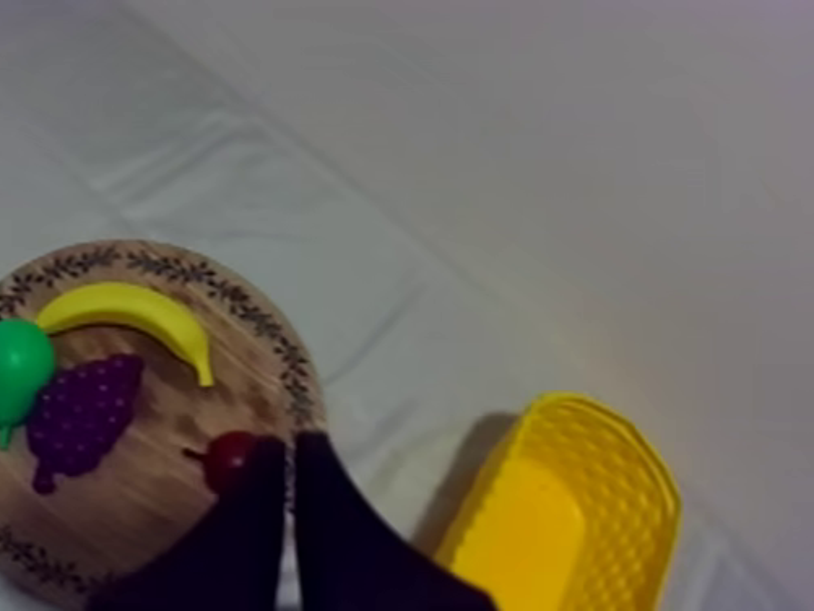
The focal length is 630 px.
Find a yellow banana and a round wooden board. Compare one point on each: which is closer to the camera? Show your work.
Yellow banana: at (106, 303), depth ≈ 46.6 cm
Round wooden board: at (67, 540), depth ≈ 39.5 cm
Depths: 39.5 < 46.6
Answer: round wooden board
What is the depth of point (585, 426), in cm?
47.9
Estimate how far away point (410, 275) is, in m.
0.602
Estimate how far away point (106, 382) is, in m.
0.423
